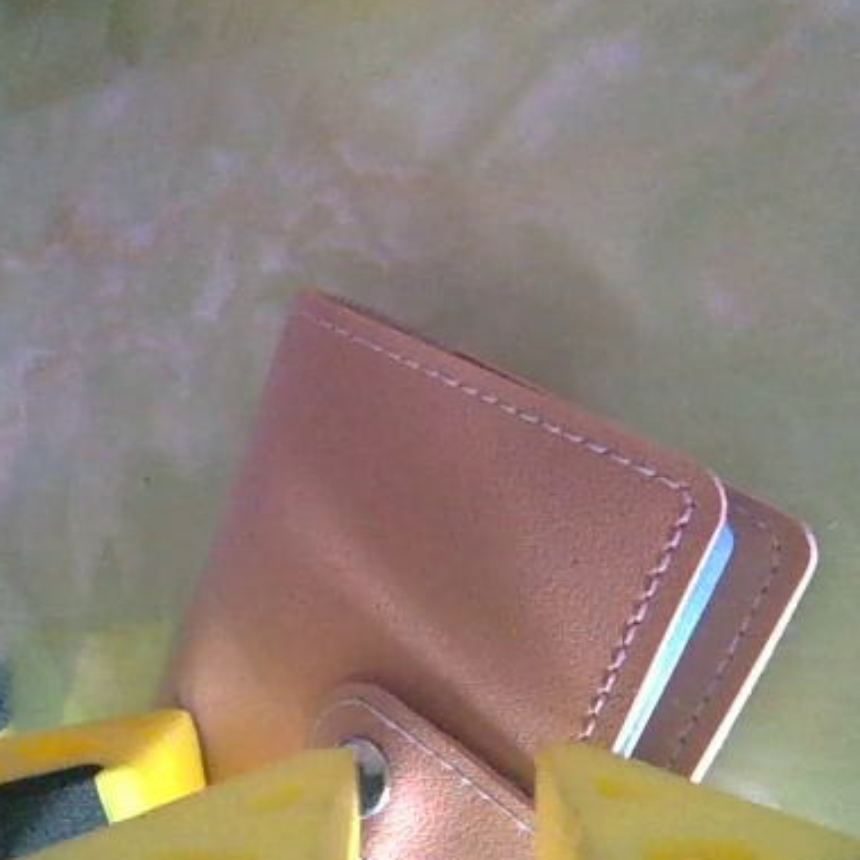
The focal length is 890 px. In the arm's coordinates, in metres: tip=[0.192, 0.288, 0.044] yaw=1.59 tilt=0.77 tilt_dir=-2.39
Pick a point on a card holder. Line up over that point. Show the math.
Card holder: at (471, 553)
Spot straight below the gripper: (487, 770)
Error right in the image ~ -0.002 m
Error up in the image ~ 0.024 m
Image right, in the arm's axes = (cos(yaw), sin(yaw)) = (cos(1.59), sin(1.59)) = (-0.019, 1.000)
Image up, in the arm's axes = (-sin(yaw), cos(yaw)) = (-1.000, -0.019)
Move = error right * image right + error up * image up = -0.002 * (-0.019, 1.000) + 0.024 * (-1.000, -0.019) = (-0.024, -0.002) m
Target = tip + move = (0.192, 0.288) + (-0.024, -0.002) = (0.168, 0.286) m
Distance to move = sqrt((-0.024)**2 + (-0.002)**2) = 0.024 m
Lined up before the move (within 0.02 m)? 0.024 >= 0.02, so no
